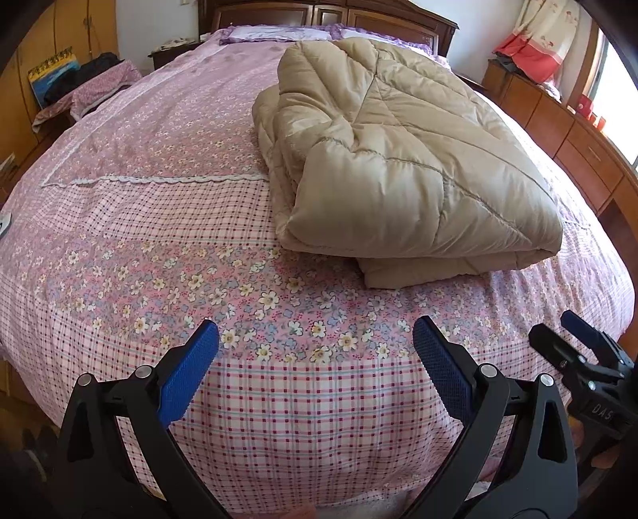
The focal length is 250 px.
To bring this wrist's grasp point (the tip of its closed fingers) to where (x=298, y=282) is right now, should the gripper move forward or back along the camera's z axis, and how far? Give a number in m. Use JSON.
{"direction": "forward", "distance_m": 0.036}

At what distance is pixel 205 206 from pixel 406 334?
19.2cm

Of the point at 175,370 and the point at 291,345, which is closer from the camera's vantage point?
the point at 175,370

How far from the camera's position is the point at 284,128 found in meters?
0.136

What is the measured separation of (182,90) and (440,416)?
686 millimetres

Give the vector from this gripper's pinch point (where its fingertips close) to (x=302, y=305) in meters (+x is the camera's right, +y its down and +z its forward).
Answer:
(-0.008, -0.004, 0.027)

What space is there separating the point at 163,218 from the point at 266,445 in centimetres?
19.4

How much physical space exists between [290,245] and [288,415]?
3.78 inches

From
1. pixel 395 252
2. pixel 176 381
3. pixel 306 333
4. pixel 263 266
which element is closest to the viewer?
pixel 176 381

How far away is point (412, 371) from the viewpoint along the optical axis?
0.451 feet

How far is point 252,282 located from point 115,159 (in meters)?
0.287

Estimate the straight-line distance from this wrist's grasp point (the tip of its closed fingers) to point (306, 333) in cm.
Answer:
2.2

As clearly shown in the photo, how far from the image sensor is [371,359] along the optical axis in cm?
14.1

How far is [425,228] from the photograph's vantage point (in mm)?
113

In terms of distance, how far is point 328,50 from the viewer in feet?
0.505

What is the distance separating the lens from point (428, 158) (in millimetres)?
108

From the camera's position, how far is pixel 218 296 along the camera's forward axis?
154 mm

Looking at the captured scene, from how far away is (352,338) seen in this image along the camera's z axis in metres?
0.148

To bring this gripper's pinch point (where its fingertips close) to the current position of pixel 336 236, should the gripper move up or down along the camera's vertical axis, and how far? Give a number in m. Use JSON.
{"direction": "up", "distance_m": 0.045}

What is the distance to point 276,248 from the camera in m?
0.181

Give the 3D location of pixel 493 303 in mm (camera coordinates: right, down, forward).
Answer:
(155, 40, 168)

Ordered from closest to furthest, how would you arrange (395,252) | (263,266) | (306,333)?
(395,252) → (306,333) → (263,266)

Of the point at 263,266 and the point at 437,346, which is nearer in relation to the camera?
the point at 437,346

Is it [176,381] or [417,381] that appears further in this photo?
[417,381]

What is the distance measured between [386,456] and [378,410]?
3.3 cm

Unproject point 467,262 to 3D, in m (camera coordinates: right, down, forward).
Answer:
(0.110, 0.003, 0.153)

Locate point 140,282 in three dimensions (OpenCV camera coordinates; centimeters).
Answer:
(-13.1, 1.9, 15.0)
